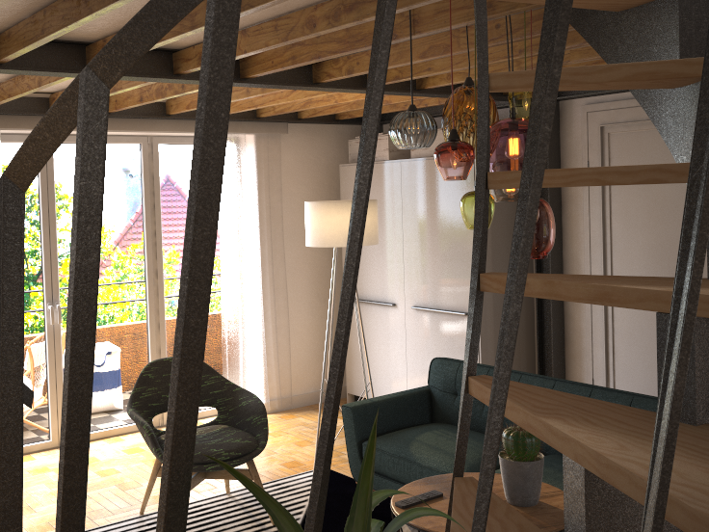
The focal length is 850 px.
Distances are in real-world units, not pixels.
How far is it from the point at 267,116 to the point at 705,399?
17.5 feet

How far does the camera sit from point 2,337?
4.25 feet

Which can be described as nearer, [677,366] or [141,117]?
[677,366]

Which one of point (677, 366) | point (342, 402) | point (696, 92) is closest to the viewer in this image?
point (677, 366)

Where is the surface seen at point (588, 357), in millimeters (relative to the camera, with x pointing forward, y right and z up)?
(5958, 1584, -615)

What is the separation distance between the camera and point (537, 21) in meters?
3.51

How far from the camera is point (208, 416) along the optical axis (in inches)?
270

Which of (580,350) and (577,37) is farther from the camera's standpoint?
(580,350)

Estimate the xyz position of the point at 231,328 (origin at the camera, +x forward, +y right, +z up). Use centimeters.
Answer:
(665, -96, -48)

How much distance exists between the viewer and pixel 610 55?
2.29 meters

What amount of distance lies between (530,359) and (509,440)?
3226 millimetres

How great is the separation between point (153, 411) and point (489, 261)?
2.54 meters

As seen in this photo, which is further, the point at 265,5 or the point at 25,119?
the point at 25,119

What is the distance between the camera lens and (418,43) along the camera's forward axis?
4052 millimetres

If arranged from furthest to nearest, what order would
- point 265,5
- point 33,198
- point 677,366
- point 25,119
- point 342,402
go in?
point 342,402 > point 33,198 > point 25,119 > point 265,5 > point 677,366

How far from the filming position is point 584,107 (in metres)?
5.81

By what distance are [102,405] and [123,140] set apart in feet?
6.50

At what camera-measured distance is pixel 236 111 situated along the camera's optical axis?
6109 mm

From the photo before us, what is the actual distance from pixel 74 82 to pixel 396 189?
545 centimetres

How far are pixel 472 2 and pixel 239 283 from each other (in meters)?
3.89

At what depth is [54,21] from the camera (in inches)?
118

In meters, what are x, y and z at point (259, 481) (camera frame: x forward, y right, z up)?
(4.62, -0.51, -1.15)

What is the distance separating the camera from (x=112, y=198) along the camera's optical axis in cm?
626
